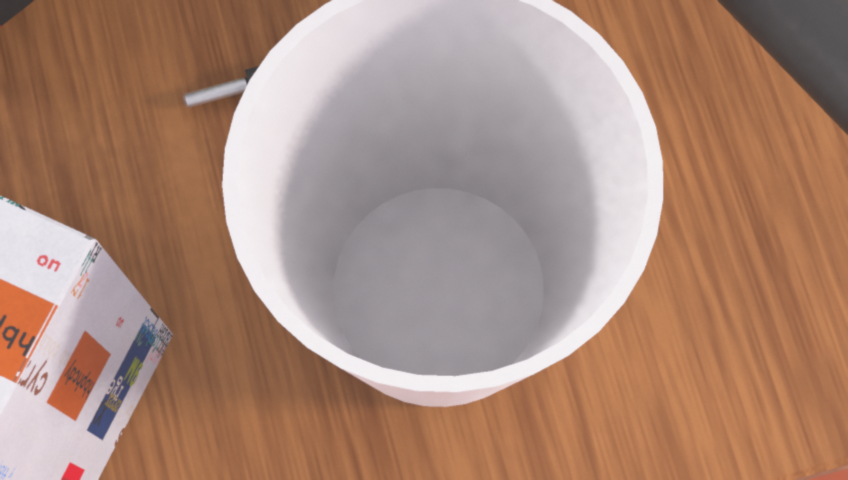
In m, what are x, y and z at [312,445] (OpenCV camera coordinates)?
(-0.029, 0.053, 0.374)

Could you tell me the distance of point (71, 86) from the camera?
1.313 ft

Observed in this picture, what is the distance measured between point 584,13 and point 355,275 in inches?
3.88

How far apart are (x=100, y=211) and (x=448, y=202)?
93 millimetres

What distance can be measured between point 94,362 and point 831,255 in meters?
0.193

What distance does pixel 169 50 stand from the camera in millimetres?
403

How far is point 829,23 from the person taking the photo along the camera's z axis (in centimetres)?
32.9

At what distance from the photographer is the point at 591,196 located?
32.9cm

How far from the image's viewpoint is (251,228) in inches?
11.54

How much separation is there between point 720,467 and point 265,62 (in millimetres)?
163

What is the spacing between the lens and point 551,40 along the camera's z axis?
0.999 ft

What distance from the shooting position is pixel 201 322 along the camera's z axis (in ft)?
1.254

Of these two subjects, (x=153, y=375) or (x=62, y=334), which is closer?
(x=62, y=334)

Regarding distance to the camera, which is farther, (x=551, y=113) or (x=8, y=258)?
(x=551, y=113)

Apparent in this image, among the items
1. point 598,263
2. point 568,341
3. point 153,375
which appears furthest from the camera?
point 153,375

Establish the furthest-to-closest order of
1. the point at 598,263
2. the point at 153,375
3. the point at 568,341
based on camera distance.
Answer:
the point at 153,375
the point at 598,263
the point at 568,341

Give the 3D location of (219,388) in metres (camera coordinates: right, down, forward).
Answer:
(-0.053, 0.038, 0.378)

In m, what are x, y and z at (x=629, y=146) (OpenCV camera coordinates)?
(0.042, -0.019, 0.299)

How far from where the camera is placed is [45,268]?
0.947 feet

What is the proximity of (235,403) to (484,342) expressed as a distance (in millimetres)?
66

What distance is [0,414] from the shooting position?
28.2cm

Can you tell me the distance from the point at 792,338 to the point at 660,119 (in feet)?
0.225
